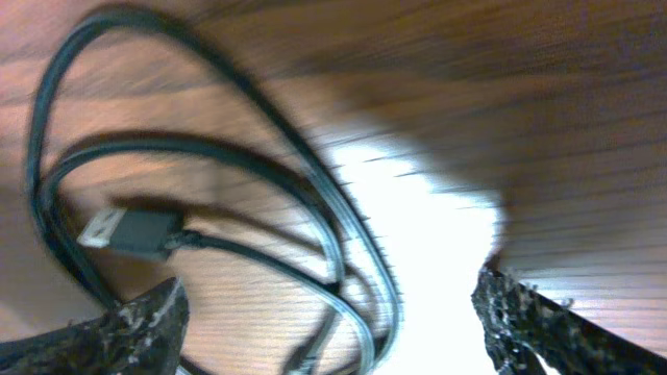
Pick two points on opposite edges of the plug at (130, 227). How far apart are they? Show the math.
Real size ≈ 1.4 cm
Edges: (128, 255), (132, 210)
Size in the image = √((132 − 128)² + (255 − 210)²) = 45 px
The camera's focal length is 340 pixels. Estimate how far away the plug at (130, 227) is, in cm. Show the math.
Distance from the camera = focal length × real size ÷ size in the image = 340 × 1.4 ÷ 45 = 10.6 cm
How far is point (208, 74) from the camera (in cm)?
8.0
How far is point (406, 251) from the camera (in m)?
0.09
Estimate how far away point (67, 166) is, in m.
0.11
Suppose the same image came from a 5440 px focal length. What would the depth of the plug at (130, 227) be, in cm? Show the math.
Distance from the camera = focal length × real size ÷ size in the image = 5440 × 1.4 ÷ 45 = 169.2 cm
